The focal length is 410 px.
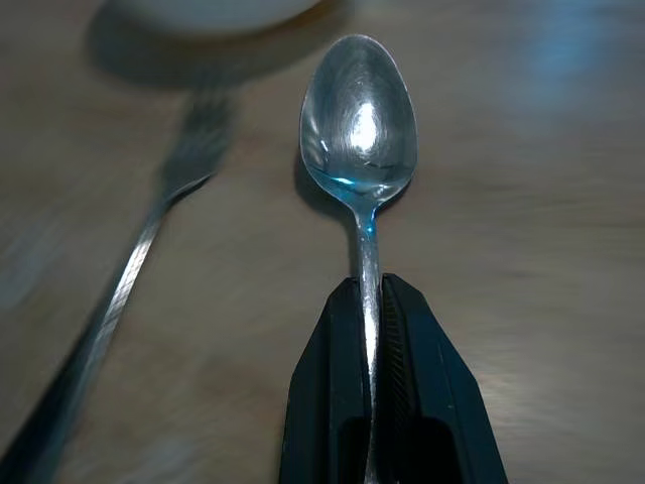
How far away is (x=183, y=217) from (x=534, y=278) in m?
0.104

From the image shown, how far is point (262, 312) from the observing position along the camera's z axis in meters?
0.109

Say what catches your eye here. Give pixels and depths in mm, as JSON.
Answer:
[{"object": "fork", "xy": [132, 271], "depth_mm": 122}]

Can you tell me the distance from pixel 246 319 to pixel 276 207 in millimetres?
37

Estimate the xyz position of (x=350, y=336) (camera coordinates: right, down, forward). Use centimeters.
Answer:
(0.6, 1.9, 7.8)

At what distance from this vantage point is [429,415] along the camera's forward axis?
0.209ft

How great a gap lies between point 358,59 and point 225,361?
0.097 m

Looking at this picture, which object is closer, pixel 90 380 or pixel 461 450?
pixel 461 450

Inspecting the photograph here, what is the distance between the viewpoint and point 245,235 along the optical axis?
4.73 inches

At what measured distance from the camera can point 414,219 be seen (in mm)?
121

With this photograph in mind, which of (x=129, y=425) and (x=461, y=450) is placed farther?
(x=129, y=425)

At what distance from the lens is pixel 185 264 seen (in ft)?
0.400

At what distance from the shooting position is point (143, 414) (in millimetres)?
99

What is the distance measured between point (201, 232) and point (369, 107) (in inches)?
2.52

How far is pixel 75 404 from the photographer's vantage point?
0.092 meters

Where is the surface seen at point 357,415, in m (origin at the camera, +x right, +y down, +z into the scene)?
(0.006, 0.028, 0.064)

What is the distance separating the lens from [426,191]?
12.4cm

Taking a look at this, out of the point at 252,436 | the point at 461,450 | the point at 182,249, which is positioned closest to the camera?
the point at 461,450
